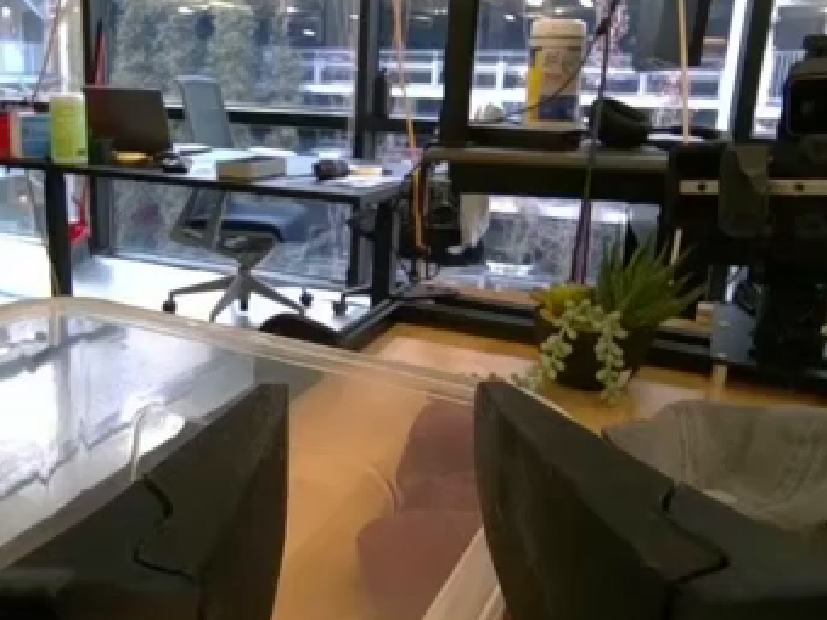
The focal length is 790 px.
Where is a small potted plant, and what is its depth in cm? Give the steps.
Pixel: (597, 322)
Edges: (550, 377), (654, 248)
Apparent size = √((654 − 550)² + (377 − 248)²) = 166 px
Actual size ≈ 13.7 cm
Depth = focal length × actual size ÷ apparent size = 790 × 13.7 ÷ 166 = 65.2 cm
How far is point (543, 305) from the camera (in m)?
0.682
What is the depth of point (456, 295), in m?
0.866
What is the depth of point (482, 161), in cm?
115.4
